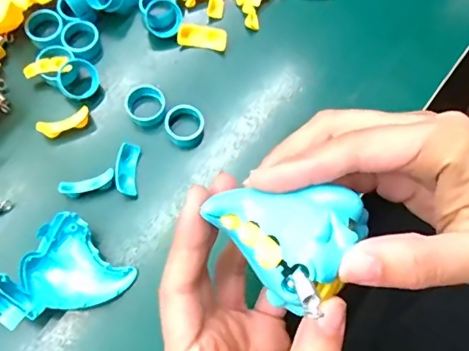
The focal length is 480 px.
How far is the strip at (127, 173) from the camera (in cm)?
30.7
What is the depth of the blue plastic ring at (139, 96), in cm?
32.1
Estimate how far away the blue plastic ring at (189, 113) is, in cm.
31.7
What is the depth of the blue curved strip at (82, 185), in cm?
30.4
